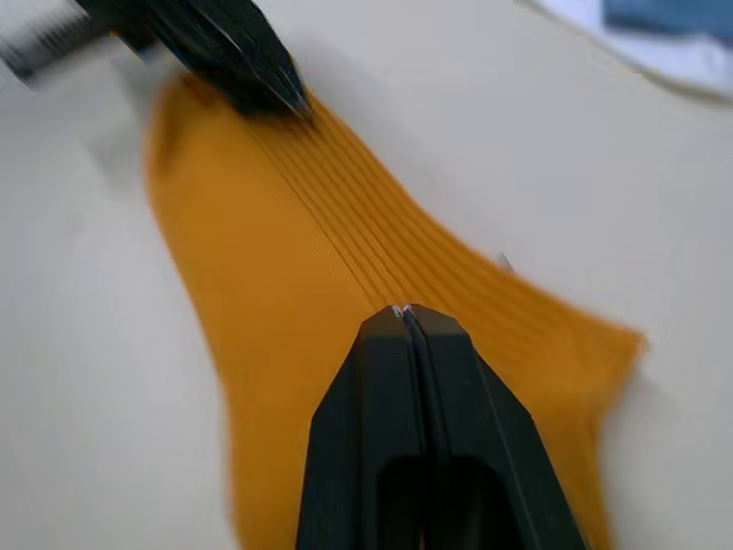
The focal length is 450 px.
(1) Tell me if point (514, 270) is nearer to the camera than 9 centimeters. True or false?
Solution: false
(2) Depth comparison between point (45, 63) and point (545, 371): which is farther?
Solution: point (45, 63)
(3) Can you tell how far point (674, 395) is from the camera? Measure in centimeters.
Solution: 11.0
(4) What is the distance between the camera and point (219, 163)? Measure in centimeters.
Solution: 16.8
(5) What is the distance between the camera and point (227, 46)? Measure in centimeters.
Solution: 15.2
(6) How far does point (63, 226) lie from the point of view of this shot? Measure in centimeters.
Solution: 16.5
